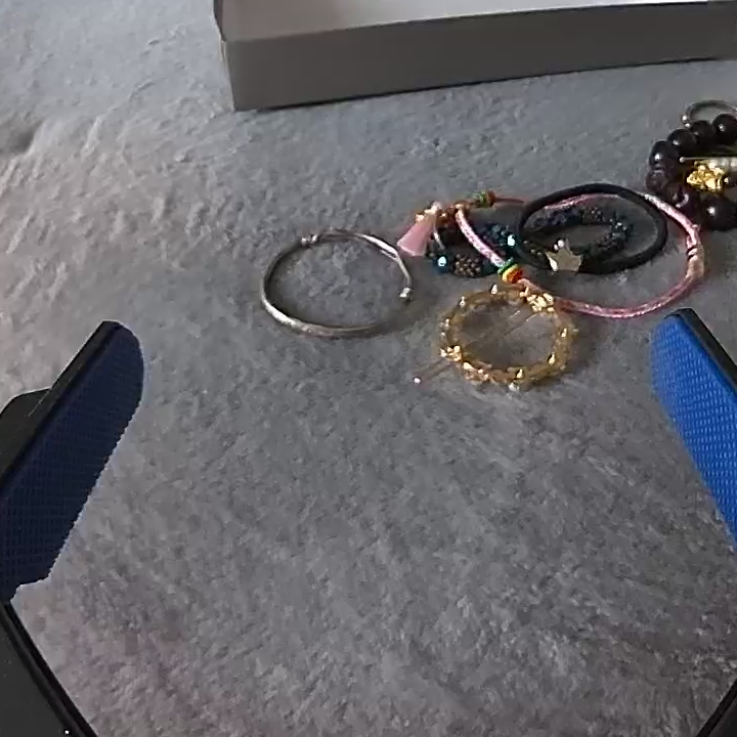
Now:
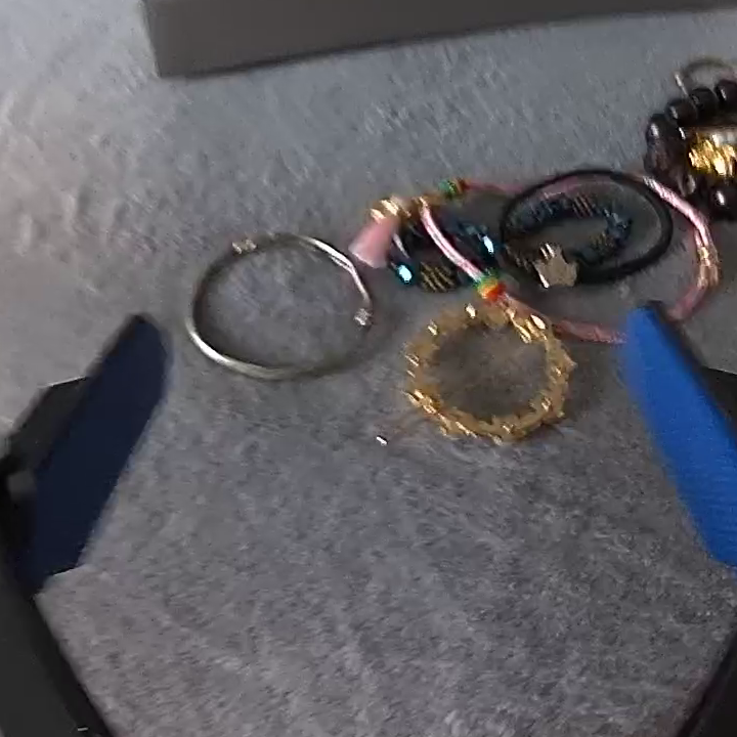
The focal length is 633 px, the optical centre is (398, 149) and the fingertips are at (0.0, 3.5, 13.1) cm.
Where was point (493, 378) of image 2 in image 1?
[509, 340]
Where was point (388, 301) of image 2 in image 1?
[427, 282]
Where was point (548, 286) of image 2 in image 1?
[556, 271]
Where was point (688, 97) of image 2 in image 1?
[689, 129]
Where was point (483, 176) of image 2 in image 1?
[508, 191]
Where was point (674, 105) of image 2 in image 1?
[675, 136]
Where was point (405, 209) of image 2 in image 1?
[443, 212]
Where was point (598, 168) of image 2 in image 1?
[606, 185]
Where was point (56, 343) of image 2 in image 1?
[147, 307]
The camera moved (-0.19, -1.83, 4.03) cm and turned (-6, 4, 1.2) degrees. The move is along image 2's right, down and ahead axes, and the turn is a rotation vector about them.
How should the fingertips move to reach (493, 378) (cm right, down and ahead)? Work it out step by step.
Same point in image 1: (509, 340)
Lens distortion: small
Corrected for the turn = (509, 340) rotated by (6, -4, -1.2) degrees = (465, 266)
Disparity in y = 266 - 378 = -112 px
Pixels from centre = 266 - 149 = 117 px
Depth = (focal length * move down - pixels from centre * move ahead) / disparity = (633 * (-1.83) - 117 * 4.03) / (-112) = (-1158.39 - 471.51) / (-112) = -1629.9 / (-112) = 14.6 cm
Right of the camera: about 2.3 cm
Down from the camera: about 5.6 cm
Offset = (right, down, depth) - fingertips = (2.3, 5.6, 14.6) - (0.0, 3.5, 13.1) = (2.3, 2.1, 1.5) cm
Between the fingers? no
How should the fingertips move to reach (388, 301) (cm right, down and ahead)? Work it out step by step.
Same point in image 1: (427, 282)
Lens distortion: small
Corrected for the turn = (427, 282) rotated by (6, -4, -1.2) degrees = (385, 214)
Disparity in y = 214 - 301 = -87 px
Pixels from centre = 214 - 149 = 65 px
Depth = (focal length * move down - pixels from centre * move ahead) / disparity = (633 * (-1.83) - 65 * 4.03) / (-87) = (-1158.39 - 261.95) / (-87) = -1420.34 / (-87) = 16.3 cm
Right of the camera = (x - centre x) * depth / focal length = (388 - 398) * 16.3 / 633 = -0.3 cm
Down from the camera = (y - centre y) * depth / focal length = (301 - 149) * 16.3 / 633 = 3.9 cm
Offset = (right, down, depth) - fingertips = (-0.3, 3.9, 16.3) - (0.0, 3.5, 13.1) = (-0.3, 0.4, 3.2) cm
Between the fingers? no
